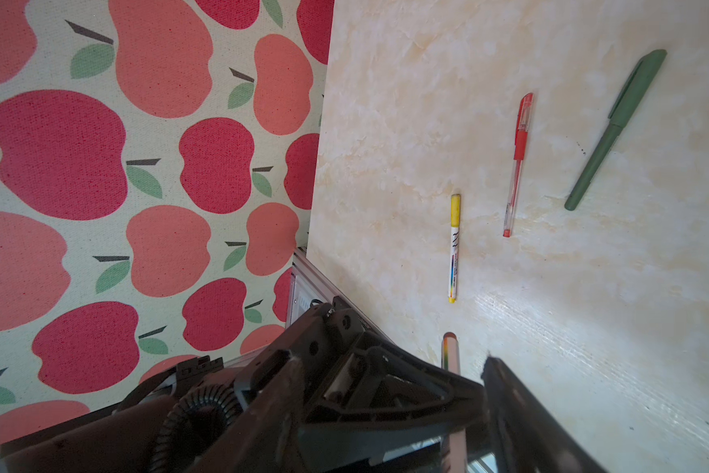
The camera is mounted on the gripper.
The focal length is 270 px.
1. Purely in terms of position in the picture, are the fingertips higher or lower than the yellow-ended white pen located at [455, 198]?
Lower
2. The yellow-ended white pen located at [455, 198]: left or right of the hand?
Right
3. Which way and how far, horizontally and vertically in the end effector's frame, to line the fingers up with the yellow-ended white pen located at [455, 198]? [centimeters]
Right: 8.4 centimeters, down: 5.0 centimeters
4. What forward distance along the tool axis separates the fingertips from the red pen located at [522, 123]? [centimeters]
~25.5 centimeters
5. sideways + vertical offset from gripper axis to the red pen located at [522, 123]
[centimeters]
Right: 14.5 centimeters, up: 4.3 centimeters
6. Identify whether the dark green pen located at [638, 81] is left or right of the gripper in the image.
Right
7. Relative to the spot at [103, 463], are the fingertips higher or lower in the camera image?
Higher
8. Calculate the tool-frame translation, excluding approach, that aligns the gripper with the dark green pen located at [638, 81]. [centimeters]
Right: 21.2 centimeters, up: 8.3 centimeters
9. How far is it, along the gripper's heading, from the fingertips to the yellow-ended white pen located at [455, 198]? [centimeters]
~28.0 centimeters
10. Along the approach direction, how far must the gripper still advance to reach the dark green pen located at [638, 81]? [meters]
~0.198 meters
